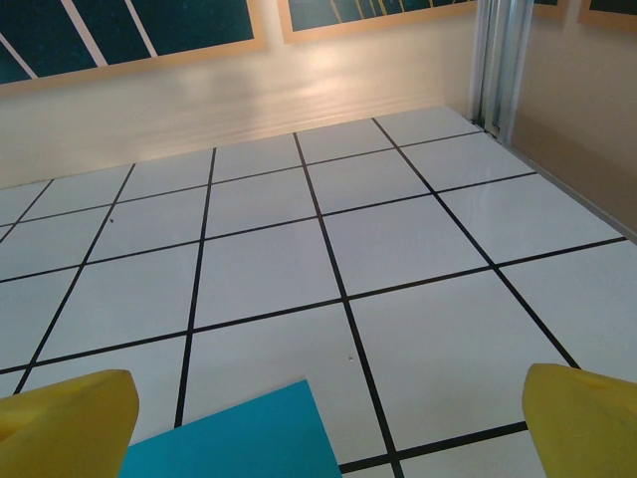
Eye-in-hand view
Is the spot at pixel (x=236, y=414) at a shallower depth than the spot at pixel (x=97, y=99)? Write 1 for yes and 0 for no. 1
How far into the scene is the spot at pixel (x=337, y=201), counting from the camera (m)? 0.348
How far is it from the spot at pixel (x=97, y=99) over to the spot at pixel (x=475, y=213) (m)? 0.415
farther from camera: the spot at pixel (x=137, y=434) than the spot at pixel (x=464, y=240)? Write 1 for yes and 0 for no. 0
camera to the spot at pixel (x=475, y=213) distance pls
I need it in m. 0.308
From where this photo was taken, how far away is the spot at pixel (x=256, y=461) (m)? 0.178
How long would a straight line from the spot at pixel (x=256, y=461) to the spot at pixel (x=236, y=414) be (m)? 0.027
